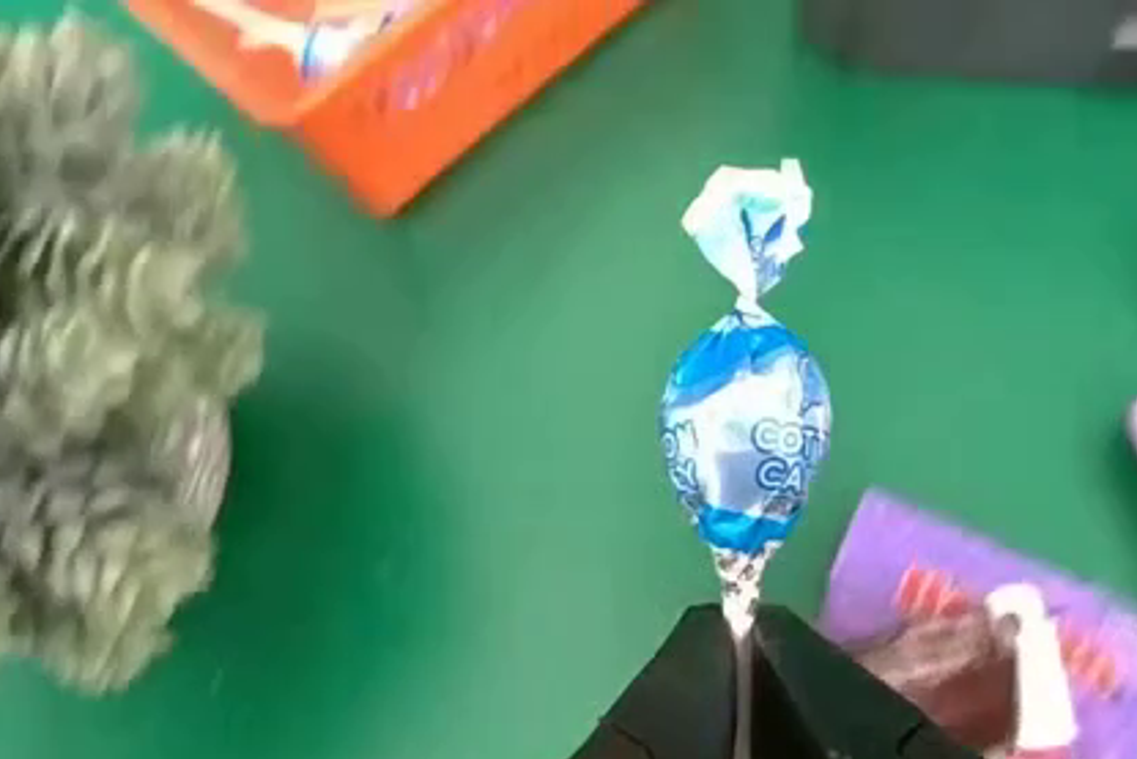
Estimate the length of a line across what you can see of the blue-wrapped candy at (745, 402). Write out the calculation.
Real size ~ 4.5 cm
Opposite edges: (745, 171), (745, 554)
Size in pixels = 554 - 171 = 383 px
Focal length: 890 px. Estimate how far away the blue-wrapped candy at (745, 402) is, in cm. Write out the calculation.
Distance from the camera = focal length * real size / size in pixels = 890 * 4.5 / 383 = 10.5 cm
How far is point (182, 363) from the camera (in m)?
0.150
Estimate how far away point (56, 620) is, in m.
0.147
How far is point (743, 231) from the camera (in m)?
0.104
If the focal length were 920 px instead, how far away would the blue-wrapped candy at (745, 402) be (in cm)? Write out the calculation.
Distance from the camera = focal length * real size / size in pixels = 920 * 4.5 / 383 = 10.8 cm
